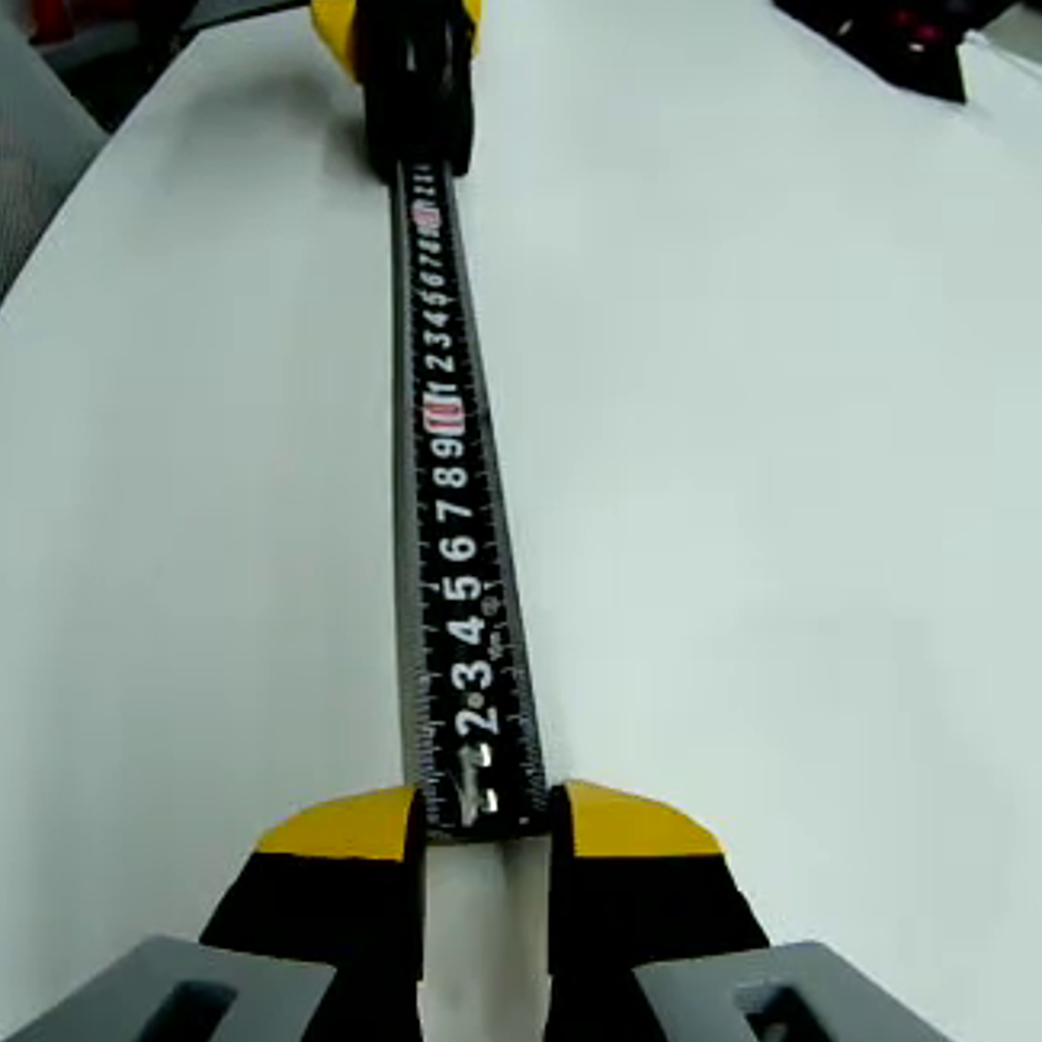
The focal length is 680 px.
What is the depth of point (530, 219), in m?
0.243
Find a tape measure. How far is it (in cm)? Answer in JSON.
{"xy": [476, 764], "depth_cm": 11.8}
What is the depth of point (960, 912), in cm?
10.2
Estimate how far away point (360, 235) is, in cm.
23.9
